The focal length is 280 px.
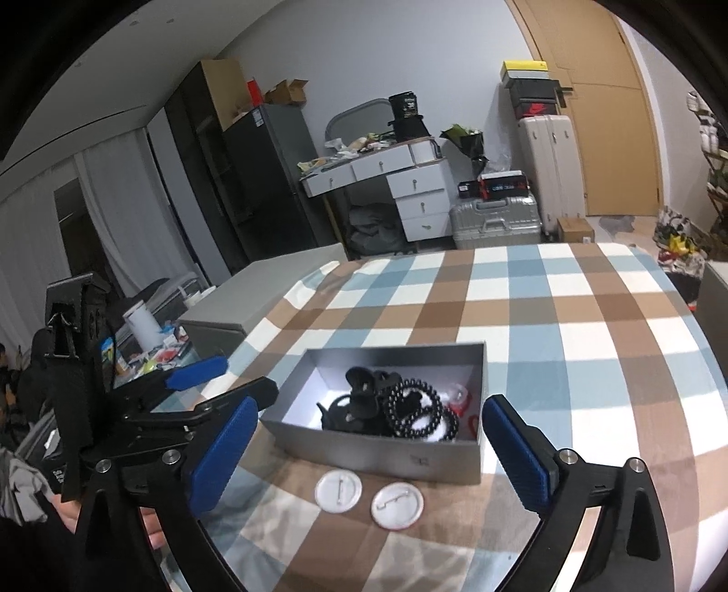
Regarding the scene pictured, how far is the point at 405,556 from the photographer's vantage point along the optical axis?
14.1 cm

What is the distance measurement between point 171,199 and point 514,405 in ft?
11.55

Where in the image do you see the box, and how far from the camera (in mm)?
(387, 456), 180 mm

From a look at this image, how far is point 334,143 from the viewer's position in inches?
65.07

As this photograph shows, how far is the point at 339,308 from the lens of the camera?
0.50 metres

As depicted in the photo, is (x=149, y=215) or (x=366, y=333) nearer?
(x=366, y=333)

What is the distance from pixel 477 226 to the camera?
1.31 m

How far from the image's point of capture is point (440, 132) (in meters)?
1.65

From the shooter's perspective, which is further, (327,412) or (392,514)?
(327,412)

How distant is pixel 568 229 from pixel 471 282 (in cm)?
109.5

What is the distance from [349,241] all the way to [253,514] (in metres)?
2.02

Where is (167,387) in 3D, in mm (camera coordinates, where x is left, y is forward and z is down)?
(158, 171, 55)

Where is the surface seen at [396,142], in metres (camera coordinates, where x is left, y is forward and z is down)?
(-0.161, 1.514, -1.088)

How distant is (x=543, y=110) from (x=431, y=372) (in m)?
1.69

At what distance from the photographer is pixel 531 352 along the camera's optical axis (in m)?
0.27

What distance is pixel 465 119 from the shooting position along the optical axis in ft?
5.00

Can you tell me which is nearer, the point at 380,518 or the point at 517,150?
the point at 380,518

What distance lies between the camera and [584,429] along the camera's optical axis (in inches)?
6.64
